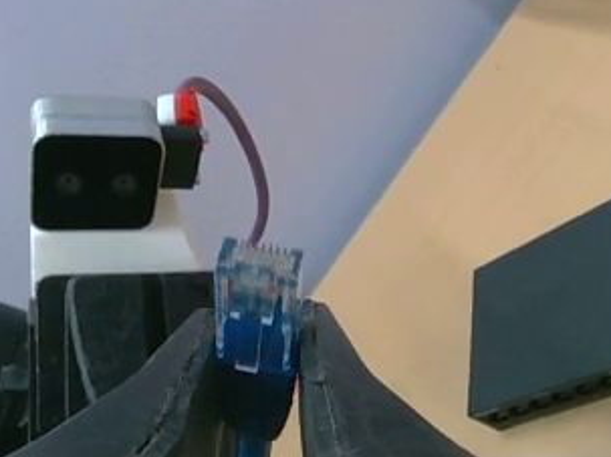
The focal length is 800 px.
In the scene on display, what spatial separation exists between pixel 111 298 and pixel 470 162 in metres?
0.415

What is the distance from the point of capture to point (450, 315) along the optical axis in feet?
1.762

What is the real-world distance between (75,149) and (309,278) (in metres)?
0.542

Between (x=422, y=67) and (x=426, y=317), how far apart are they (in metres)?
0.267

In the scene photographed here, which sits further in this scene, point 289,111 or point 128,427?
point 289,111

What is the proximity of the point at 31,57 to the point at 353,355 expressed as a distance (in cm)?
60.7

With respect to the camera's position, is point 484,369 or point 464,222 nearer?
point 484,369

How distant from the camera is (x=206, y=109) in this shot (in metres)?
0.699

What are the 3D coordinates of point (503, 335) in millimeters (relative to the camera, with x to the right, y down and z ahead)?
(110, 60, 447)

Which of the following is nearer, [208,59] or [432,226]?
[432,226]

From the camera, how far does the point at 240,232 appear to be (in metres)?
0.748

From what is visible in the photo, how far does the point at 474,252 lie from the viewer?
549 mm

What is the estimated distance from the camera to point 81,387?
0.757 feet

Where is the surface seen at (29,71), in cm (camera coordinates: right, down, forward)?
(-23.0, -13.1, 65.5)

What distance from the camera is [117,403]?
0.097 m

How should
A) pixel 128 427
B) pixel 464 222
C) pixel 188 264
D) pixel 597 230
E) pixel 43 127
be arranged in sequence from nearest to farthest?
pixel 128 427 < pixel 43 127 < pixel 188 264 < pixel 597 230 < pixel 464 222

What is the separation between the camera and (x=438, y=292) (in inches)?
22.10

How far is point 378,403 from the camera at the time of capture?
3.79 inches

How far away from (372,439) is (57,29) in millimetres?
630

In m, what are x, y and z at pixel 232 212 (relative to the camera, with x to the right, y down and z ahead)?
(-0.068, -0.015, 0.739)

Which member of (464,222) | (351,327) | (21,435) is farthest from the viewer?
(351,327)

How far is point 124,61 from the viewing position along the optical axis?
66.9cm
